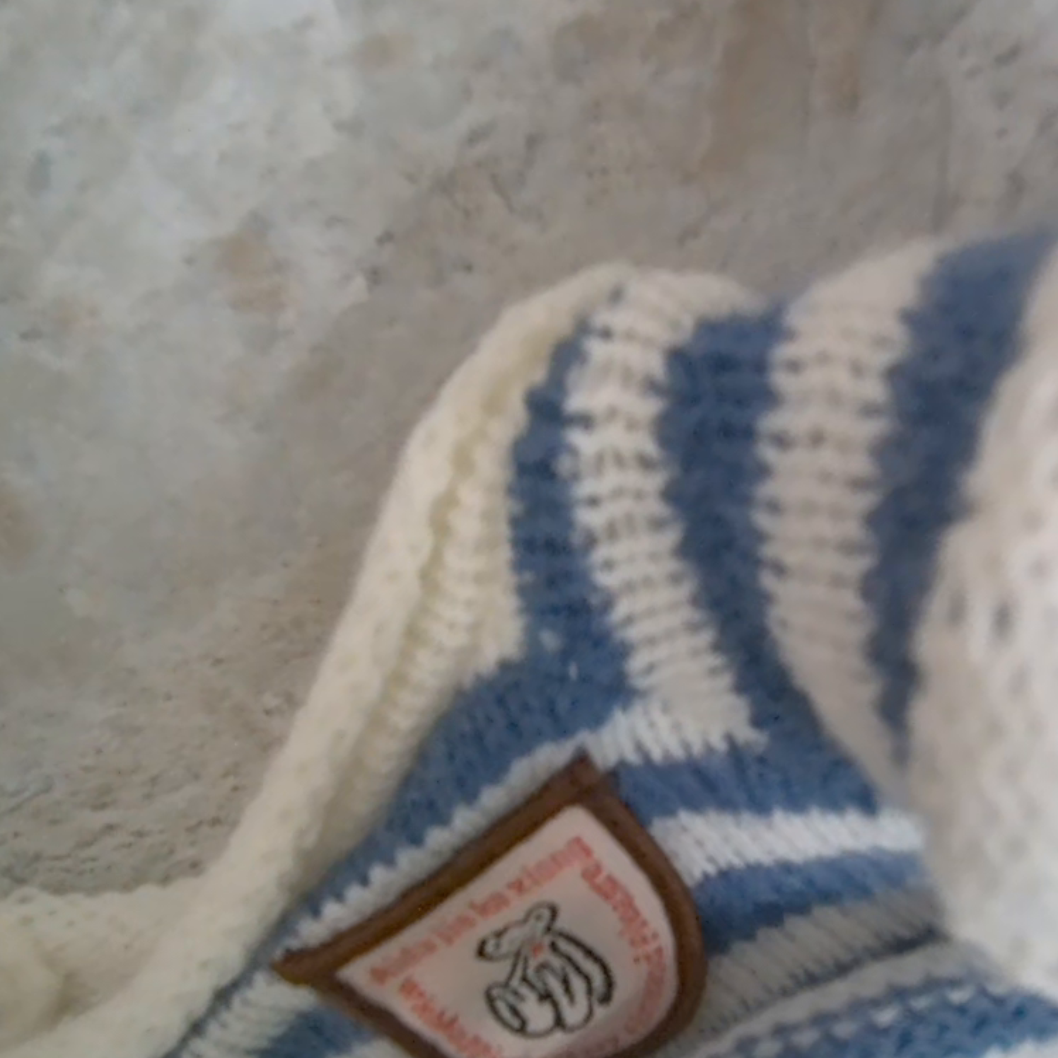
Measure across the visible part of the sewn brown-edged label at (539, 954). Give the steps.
Physical size ≈ 3.1 cm
Opposite edges: (404, 1047), (671, 865)
Apparent size = sqrt((671 - 404)^2 + (1047 - 865)^2) = 323 px
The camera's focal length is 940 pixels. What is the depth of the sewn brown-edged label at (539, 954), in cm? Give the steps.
Depth = focal length * physical size / apparent size = 940 * 3.1 / 323 = 9.0 cm
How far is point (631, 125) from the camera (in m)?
0.075
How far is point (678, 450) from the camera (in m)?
0.061
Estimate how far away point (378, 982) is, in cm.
8.6
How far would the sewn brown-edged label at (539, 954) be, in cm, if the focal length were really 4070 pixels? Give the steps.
Depth = focal length * physical size / apparent size = 4070 * 3.1 / 323 = 39.1 cm
